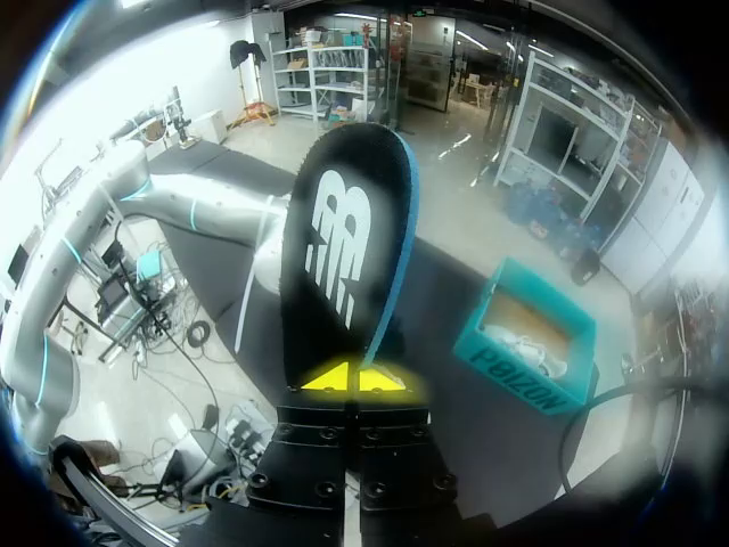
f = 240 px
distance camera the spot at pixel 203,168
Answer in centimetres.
127.7
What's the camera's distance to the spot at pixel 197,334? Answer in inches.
54.8
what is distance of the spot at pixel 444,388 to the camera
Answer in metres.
0.540
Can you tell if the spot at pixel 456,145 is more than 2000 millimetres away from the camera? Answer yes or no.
Yes
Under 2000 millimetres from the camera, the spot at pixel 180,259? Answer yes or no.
Yes
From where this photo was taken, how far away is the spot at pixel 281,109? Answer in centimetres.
397.8
